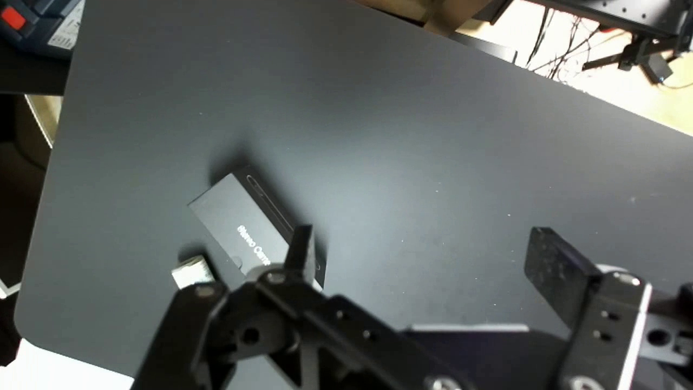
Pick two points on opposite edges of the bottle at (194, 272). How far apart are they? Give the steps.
Physical span ≈ 5.1 cm
Edges: (175, 281), (208, 267)
Span in the image = √((208 - 175)² + (281 - 267)²) = 36 px
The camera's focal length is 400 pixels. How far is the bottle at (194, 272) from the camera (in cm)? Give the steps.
Depth = focal length × physical span / span in the image = 400 × 5.1 / 36 = 56.7 cm
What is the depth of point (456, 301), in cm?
66.2
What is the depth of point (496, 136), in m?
0.60
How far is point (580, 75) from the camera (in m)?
1.35
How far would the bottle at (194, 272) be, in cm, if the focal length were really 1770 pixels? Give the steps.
Depth = focal length × physical span / span in the image = 1770 × 5.1 / 36 = 250.8 cm
